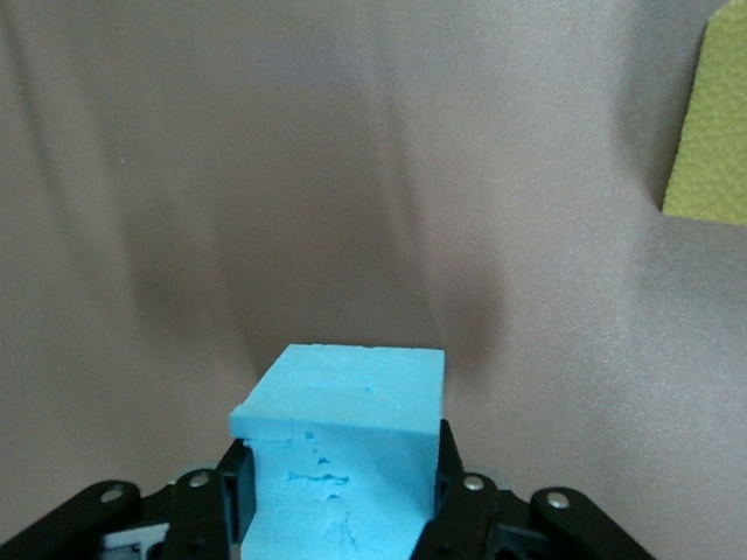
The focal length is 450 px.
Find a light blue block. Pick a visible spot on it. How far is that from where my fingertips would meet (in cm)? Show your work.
Where the fingertips would meet: at (348, 455), depth ~ 16.4 cm
Light blue block: at (343, 448), depth ~ 12.5 cm
Ahead = object depth - fingertip depth = 12.5 - 16.4 = -3.9 cm
Right of the fingertips ~ 0.1 cm
Down from the fingertips ~ -1.7 cm
Total distance = sqrt(ahead**2 + right**2 + down**2) = sqrt((-3.9)**2 + 0.1**2 + (-1.7)**2) = 4.3 cm
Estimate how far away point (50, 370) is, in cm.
21.8
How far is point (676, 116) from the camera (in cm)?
14.2
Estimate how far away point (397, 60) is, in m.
0.156
